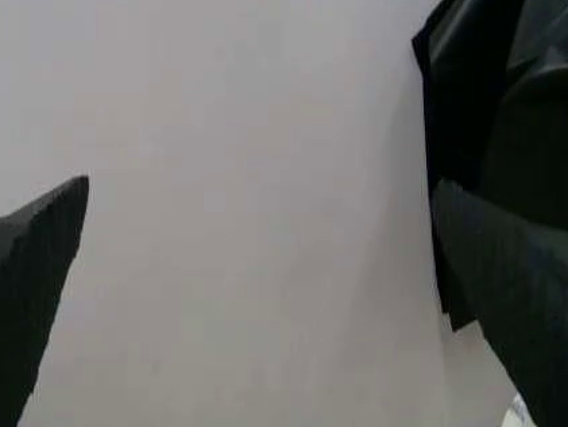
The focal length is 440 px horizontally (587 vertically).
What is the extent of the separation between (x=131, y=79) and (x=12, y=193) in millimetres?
202

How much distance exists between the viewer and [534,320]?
92 millimetres

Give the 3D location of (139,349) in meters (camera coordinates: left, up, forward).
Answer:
(0.195, -0.138, 0.573)

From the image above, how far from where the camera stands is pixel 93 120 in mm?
505

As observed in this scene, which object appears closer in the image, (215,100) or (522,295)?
(522,295)

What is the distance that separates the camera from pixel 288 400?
58.8 centimetres

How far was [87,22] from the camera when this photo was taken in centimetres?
47.8

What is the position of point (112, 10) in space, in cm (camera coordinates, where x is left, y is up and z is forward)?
(19.7, 17.6, 47.7)

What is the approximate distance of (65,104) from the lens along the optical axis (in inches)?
19.66

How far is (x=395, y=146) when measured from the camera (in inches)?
20.42

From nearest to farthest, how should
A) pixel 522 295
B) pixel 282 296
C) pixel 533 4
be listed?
pixel 522 295 < pixel 533 4 < pixel 282 296

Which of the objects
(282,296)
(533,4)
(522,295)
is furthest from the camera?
(282,296)

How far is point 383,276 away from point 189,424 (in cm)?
30.1

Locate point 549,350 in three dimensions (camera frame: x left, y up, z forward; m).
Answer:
(-0.049, -0.019, 0.089)

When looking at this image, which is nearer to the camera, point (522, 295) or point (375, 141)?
point (522, 295)

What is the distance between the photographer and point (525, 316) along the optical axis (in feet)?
0.308

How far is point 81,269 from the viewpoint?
544mm

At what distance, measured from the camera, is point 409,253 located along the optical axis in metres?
0.546

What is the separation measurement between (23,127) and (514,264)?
22.01 inches

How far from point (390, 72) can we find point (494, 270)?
42.4cm

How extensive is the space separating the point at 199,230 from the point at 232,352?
13.1 cm

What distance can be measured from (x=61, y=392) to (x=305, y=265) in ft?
1.228
